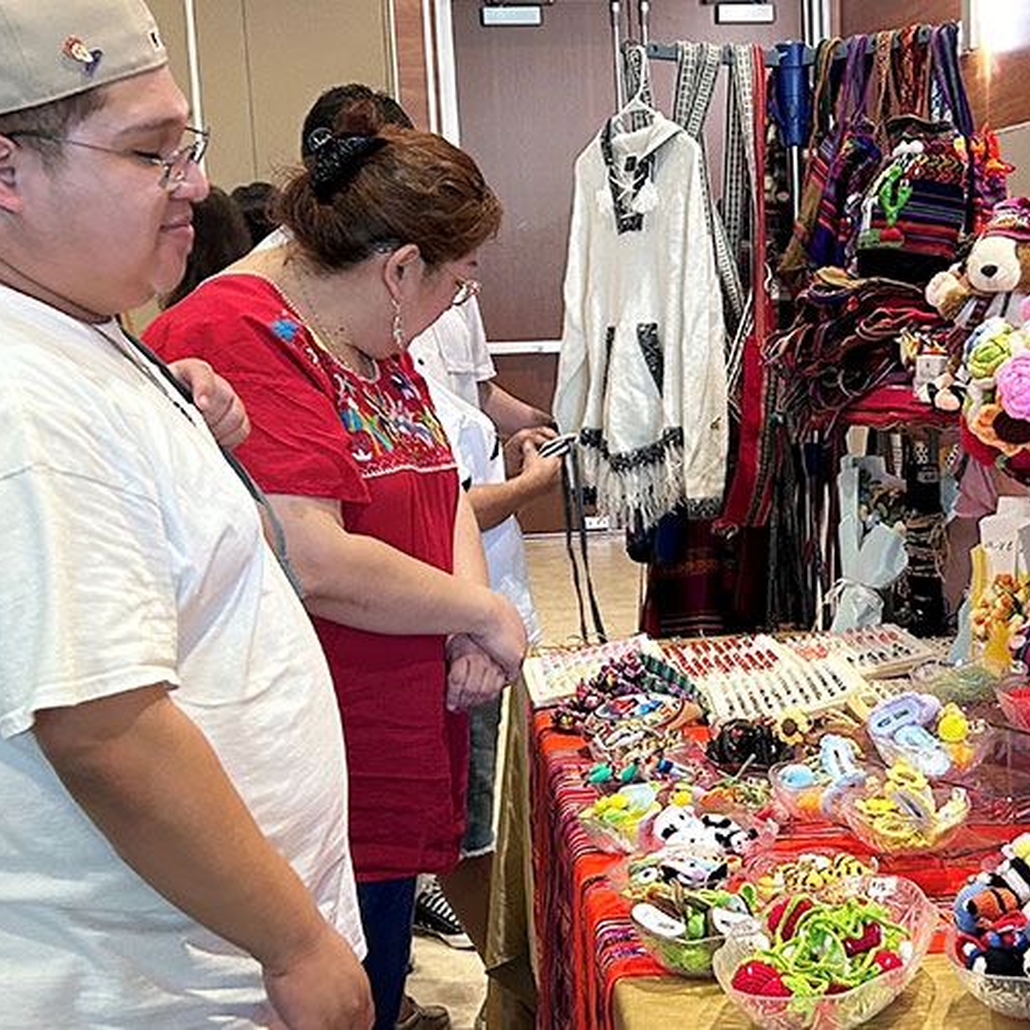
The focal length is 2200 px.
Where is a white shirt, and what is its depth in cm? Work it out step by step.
Location: (478, 458)
Edge pixels: (437, 322), (532, 639)
Size in the image = sqrt((532 - 437)**2 + (639 - 322)**2) = 331 px
Actual size ~ 69.2 cm
Distance = focal length * actual size / size in the image = 2200 * 69.2 / 331 = 459.9 cm
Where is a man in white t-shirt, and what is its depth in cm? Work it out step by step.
Location: (509, 573)
Edge pixels: (466, 944), (478, 307)
Size in the image = sqrt((478 - 466)**2 + (944 - 307)**2) = 637 px
Actual size ~ 132.7 cm
Distance = focal length * actual size / size in the image = 2200 * 132.7 / 637 = 458.3 cm
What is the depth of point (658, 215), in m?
5.337
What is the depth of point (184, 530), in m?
2.459
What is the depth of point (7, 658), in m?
2.307
